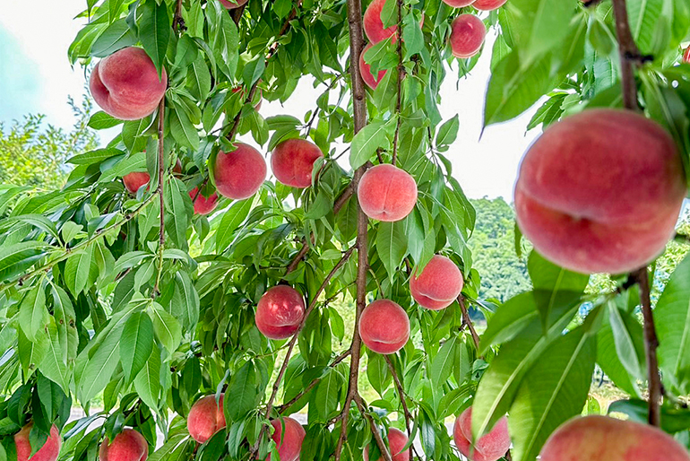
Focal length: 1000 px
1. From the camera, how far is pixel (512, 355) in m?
0.571
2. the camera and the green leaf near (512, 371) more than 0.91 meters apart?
no
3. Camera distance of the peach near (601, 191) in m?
0.458
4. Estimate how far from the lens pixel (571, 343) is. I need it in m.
0.563
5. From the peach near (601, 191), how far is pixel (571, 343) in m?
0.133
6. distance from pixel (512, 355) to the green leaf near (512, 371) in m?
0.009
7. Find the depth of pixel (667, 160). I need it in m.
0.463
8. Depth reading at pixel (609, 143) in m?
0.456
